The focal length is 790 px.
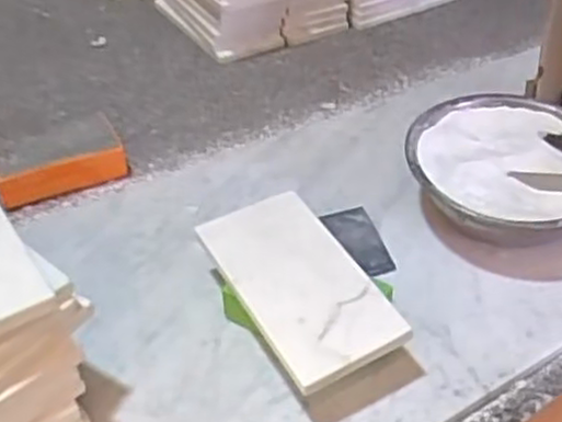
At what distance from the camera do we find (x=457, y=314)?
0.536 m

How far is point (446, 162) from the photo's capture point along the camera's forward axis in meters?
0.595

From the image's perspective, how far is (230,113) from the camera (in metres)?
0.743

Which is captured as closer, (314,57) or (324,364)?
(324,364)

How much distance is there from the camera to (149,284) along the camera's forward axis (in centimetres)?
56.9

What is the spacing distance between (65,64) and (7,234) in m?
0.395

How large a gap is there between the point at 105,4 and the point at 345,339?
570 millimetres

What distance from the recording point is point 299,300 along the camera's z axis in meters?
0.497

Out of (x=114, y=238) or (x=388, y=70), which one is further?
(x=388, y=70)

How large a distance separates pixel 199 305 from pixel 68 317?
110 mm

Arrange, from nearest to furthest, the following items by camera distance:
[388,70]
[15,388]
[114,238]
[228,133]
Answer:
1. [15,388]
2. [114,238]
3. [228,133]
4. [388,70]

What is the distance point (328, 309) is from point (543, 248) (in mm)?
193

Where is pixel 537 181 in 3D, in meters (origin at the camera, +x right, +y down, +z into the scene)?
(0.190, -0.021, 0.569)

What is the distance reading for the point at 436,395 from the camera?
485 mm

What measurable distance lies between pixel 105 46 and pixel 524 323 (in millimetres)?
529

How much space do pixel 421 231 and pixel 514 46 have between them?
13.89 inches

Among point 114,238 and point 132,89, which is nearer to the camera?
point 114,238

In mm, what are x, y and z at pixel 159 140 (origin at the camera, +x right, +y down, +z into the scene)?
(-104, -62, 721)

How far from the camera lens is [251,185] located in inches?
25.53

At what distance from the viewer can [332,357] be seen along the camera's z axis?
46.6 cm

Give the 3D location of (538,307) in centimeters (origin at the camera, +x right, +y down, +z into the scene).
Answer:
(17.9, 6.8, 53.8)

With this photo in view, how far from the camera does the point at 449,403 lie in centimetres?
48.1

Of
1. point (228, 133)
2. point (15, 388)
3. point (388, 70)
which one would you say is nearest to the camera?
point (15, 388)
